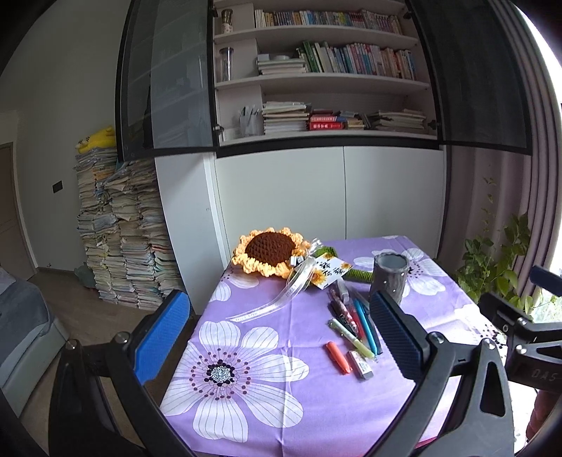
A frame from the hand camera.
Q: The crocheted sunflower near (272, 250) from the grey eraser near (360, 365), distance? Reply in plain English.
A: That's roughly 34.3 centimetres.
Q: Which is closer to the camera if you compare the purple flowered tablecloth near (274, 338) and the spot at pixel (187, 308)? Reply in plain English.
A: The spot at pixel (187, 308), it seems.
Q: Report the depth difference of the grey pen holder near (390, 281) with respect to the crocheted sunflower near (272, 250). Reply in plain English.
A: Depth difference is -19.4 centimetres.
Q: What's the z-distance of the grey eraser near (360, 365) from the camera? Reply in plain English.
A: I'd say 25.4 centimetres.
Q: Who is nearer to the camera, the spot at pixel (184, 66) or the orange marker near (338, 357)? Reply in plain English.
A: The orange marker near (338, 357) sits closer.
